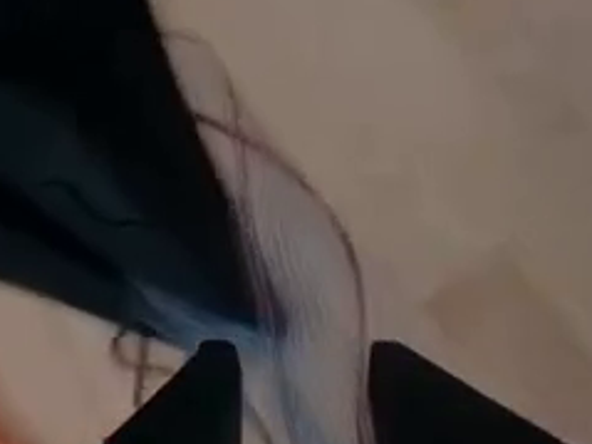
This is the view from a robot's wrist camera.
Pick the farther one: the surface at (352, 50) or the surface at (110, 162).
surface at (352, 50)
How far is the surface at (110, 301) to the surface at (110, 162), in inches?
1
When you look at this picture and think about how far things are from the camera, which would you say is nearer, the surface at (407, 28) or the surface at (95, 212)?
surface at (95, 212)
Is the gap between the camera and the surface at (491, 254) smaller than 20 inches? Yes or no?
Yes.
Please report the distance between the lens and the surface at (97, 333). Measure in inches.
18
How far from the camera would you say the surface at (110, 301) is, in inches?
5
